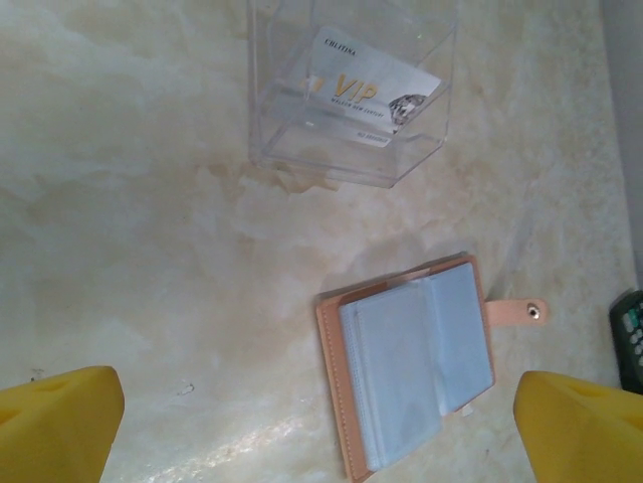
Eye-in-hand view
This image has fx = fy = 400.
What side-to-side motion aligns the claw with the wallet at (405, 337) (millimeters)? Around 54 mm to the right.
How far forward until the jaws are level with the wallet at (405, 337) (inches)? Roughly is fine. I'd say 5 in.
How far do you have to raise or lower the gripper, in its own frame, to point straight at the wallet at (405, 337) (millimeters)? Move 87 mm down.
